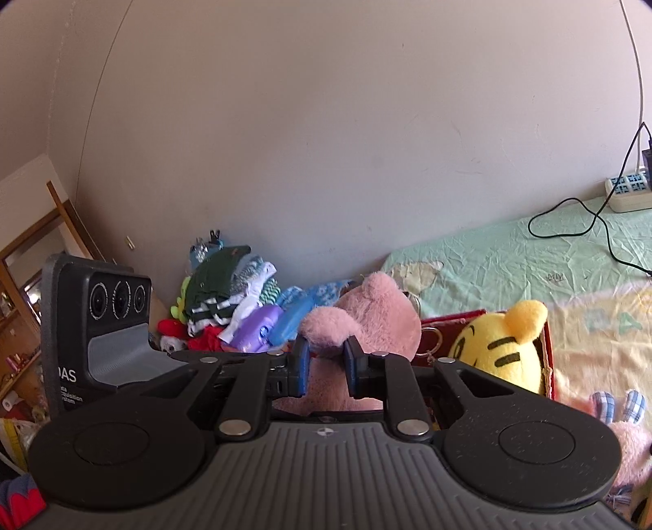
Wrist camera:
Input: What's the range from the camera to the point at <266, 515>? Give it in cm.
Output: ~3.2 cm
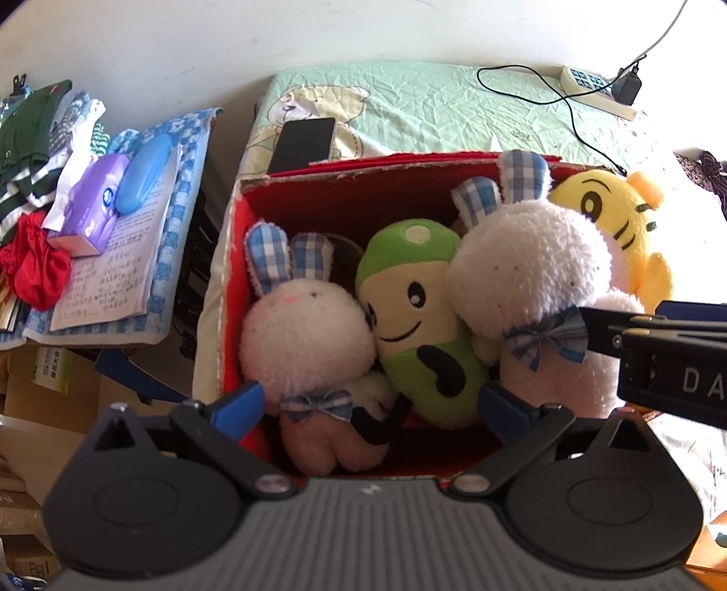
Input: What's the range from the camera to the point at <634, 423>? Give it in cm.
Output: ~7.1 cm
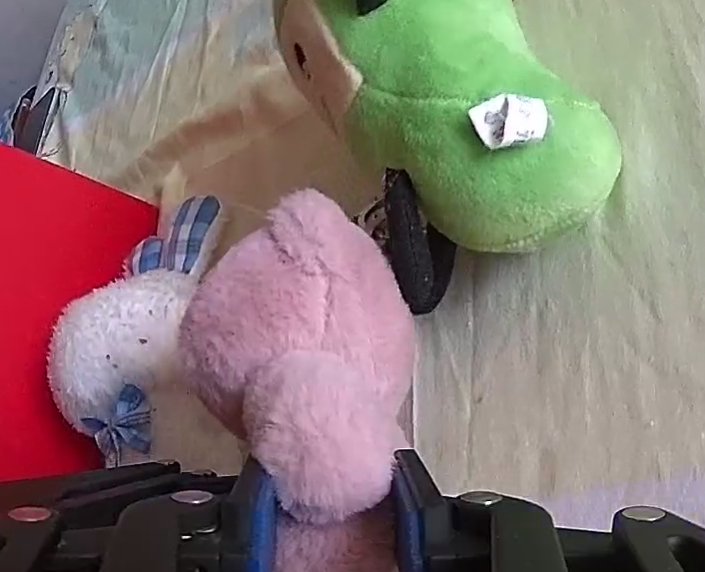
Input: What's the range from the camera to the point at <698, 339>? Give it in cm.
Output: ~16.6 cm
